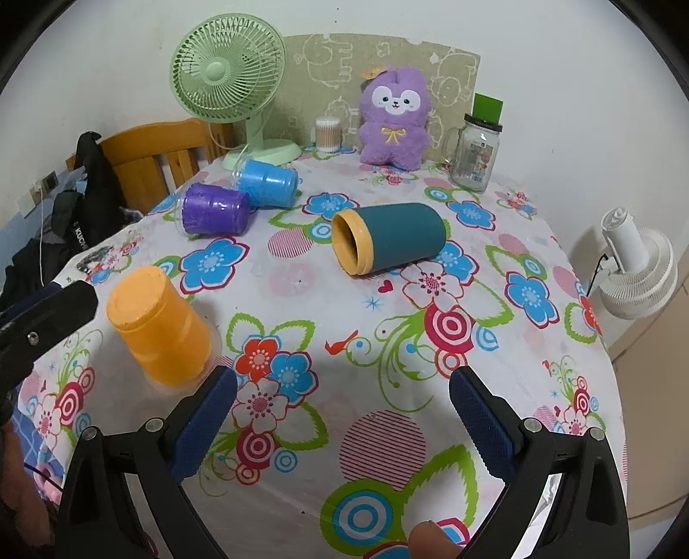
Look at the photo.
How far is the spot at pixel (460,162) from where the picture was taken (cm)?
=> Approximately 39.9cm.
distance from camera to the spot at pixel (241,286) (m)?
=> Somewhere near 0.247m.
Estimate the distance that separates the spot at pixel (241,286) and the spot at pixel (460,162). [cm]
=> Looks like 41.3cm.
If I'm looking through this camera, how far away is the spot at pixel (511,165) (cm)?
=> The depth is 47.5cm.
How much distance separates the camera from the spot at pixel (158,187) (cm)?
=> 65.9cm, roughly.
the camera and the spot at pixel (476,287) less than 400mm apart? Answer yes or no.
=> yes
